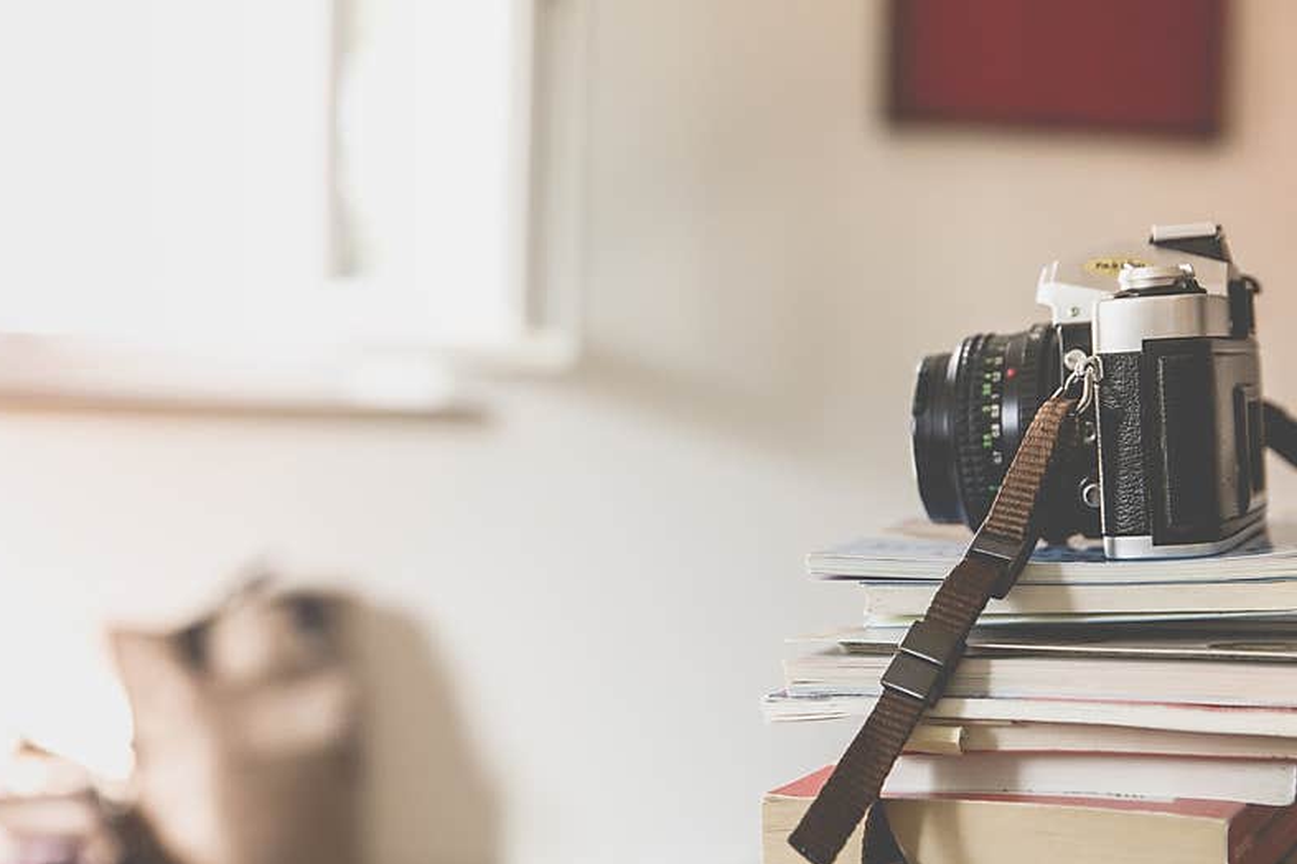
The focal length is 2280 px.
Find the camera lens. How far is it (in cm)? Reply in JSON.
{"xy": [978, 416], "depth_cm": 65.0}
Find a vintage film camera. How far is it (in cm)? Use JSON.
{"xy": [1141, 408], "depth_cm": 62.6}
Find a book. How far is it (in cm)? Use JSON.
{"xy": [1060, 848], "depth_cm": 57.9}
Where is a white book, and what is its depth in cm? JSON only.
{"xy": [1126, 602], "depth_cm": 60.0}
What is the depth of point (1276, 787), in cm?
57.9
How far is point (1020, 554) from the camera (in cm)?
59.2
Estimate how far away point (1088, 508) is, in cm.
63.6
